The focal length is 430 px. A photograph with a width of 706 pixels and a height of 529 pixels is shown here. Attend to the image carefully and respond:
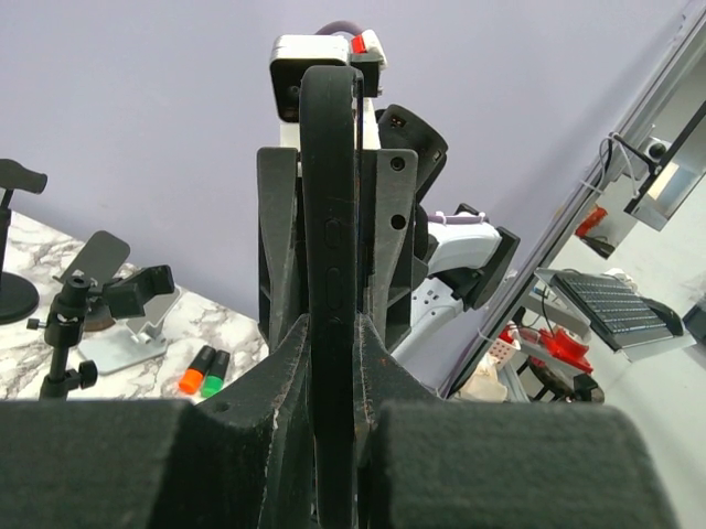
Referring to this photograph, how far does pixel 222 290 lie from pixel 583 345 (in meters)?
1.137

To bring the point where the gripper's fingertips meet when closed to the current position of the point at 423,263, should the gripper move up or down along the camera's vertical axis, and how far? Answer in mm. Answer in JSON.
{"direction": "up", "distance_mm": 24}

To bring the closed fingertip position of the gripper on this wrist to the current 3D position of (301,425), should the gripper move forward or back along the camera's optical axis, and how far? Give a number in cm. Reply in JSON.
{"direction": "back", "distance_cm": 5.6}

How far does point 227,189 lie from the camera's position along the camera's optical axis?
2.653 feet

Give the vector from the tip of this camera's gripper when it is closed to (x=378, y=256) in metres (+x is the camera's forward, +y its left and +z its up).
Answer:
(0.057, -0.017, 0.025)

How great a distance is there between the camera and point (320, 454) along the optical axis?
0.380ft

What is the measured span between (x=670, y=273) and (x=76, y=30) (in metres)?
2.928

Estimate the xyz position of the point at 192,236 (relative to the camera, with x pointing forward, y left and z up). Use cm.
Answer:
(85.0, 32.3, 6.6)

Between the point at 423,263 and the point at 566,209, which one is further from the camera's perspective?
the point at 566,209

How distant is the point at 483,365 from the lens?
99.2 centimetres

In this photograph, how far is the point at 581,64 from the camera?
685mm

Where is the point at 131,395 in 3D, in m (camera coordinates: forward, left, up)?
(0.593, 0.311, -0.173)

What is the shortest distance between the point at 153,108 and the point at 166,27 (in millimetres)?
135

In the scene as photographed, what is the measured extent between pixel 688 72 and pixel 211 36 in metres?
0.742

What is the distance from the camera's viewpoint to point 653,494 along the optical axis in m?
0.030

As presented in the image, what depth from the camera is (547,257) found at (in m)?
0.782

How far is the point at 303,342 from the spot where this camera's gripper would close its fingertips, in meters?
0.035

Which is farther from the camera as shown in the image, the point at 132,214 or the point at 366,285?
the point at 132,214

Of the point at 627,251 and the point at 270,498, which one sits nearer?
the point at 270,498

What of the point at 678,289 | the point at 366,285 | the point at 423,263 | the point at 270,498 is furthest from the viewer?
the point at 678,289

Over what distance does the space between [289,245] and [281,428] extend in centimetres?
14.8

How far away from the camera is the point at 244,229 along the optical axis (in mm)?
838

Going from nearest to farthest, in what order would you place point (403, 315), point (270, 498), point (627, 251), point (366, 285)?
point (270, 498) → point (366, 285) → point (403, 315) → point (627, 251)

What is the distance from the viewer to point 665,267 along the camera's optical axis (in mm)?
2531

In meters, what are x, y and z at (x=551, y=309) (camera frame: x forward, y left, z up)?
(0.848, -0.382, -0.077)

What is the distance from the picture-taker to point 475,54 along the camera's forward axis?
691mm

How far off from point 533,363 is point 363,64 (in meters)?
1.589
